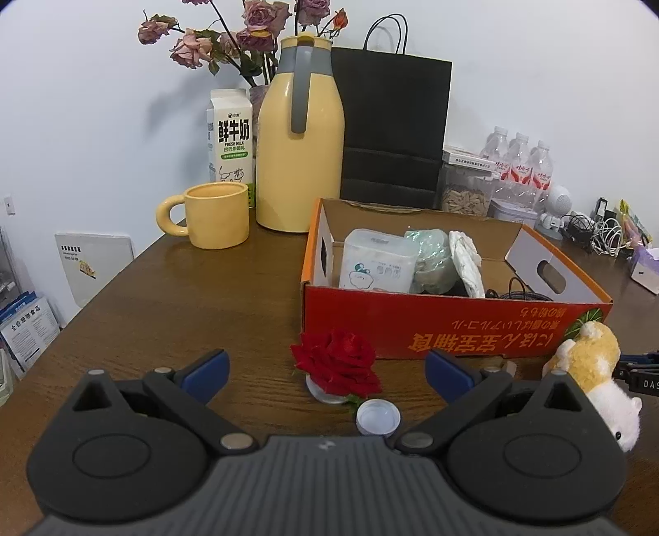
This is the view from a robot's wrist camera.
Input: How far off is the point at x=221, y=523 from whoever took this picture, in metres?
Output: approx. 0.035 m
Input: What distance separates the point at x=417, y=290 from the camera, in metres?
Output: approx. 0.287 m
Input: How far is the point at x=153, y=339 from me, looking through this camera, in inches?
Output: approx. 9.8 in
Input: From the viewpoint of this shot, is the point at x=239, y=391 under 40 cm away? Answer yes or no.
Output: yes
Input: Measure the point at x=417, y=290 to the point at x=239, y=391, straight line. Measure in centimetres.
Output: approx. 18.4 cm
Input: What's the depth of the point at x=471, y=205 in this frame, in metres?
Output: approx. 0.550 m
